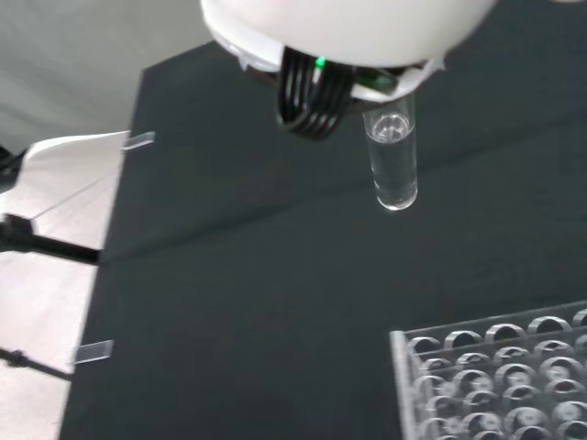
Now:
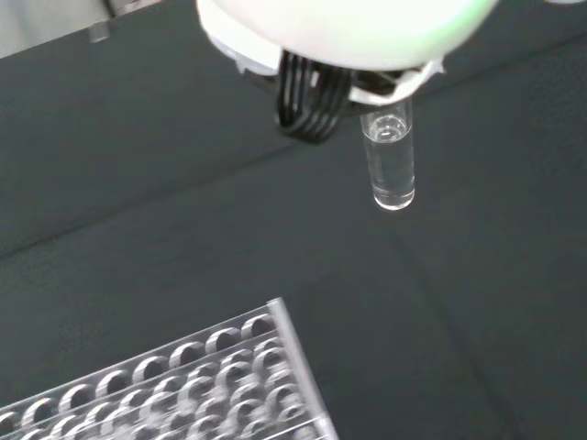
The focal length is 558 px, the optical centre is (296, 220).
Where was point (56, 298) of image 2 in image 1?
[490, 217]
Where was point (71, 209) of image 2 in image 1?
[493, 128]
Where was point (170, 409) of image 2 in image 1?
out of view
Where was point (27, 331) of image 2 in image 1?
[463, 247]
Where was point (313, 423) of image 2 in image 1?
out of view
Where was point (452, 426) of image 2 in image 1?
out of view
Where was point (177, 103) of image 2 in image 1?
out of view
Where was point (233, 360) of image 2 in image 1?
out of view
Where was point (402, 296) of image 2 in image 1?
out of view
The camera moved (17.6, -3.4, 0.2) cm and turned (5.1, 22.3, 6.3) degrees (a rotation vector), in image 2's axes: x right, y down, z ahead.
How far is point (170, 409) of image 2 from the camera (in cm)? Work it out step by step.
Match in image 1: out of view, so can't triangulate
Depth ≈ 40.0 cm
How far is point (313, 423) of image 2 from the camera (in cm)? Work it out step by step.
Match in image 1: out of view, so can't triangulate
Depth ≈ 37.6 cm
